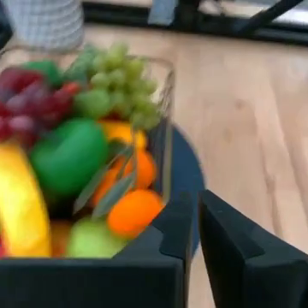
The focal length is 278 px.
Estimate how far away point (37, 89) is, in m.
0.228
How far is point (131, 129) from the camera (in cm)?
30.4
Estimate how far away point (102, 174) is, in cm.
24.9
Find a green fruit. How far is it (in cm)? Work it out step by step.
Pixel: (68, 158)
Endpoints: (40, 179), (104, 134)
Apparent size = √((104 − 40)² + (179 − 134)²) = 78 px
Real size ≈ 6.9 cm
Distance = focal length × real size ÷ apparent size = 278 × 6.9 ÷ 78 = 24.6 cm
